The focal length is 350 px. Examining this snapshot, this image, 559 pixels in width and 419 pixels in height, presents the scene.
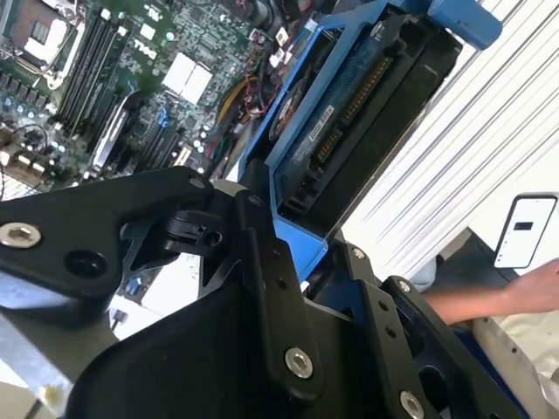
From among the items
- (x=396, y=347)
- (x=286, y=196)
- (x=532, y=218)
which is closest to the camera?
(x=396, y=347)

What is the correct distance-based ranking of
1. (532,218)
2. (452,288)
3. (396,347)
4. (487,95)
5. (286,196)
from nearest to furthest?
1. (396,347)
2. (286,196)
3. (487,95)
4. (532,218)
5. (452,288)

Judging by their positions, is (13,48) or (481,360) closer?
(13,48)

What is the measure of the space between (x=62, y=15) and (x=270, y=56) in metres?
0.232

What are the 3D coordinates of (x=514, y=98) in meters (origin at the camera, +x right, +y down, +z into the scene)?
(0.300, -0.142, 0.437)

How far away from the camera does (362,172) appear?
0.122 meters

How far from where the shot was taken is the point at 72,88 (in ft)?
1.314

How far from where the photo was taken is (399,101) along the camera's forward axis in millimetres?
113

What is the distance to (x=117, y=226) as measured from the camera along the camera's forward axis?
78 mm

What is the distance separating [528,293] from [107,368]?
33.90 inches

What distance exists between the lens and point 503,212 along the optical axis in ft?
2.088

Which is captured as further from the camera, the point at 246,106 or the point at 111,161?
the point at 111,161

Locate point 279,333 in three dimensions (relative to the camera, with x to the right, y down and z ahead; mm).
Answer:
(0, 24, 68)

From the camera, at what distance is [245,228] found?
96mm

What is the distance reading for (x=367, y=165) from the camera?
0.121m

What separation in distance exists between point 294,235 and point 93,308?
7.2 centimetres

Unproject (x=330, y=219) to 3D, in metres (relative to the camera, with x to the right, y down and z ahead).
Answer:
(0.019, 0.004, 0.129)

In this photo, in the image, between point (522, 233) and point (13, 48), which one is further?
point (522, 233)

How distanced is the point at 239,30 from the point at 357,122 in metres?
0.320

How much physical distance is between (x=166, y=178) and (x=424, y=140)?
0.434 meters

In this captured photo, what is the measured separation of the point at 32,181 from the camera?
42.9 centimetres

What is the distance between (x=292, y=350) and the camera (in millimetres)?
66

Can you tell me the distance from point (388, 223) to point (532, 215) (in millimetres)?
331
